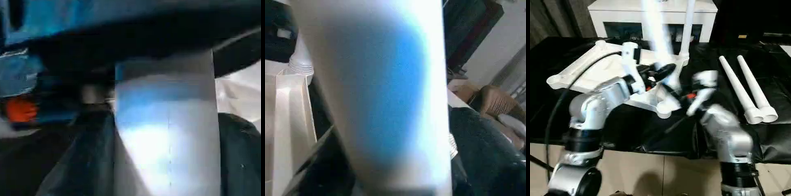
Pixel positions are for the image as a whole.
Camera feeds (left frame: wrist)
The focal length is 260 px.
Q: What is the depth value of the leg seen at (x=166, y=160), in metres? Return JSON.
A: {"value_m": 0.086}
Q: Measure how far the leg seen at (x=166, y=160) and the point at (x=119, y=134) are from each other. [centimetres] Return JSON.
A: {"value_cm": 2.0}
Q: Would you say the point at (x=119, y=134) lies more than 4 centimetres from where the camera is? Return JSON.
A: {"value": true}
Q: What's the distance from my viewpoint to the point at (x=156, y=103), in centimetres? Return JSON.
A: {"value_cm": 8.9}
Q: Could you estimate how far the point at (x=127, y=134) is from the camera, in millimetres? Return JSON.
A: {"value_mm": 92}
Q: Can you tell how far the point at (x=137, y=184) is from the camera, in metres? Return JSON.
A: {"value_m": 0.087}
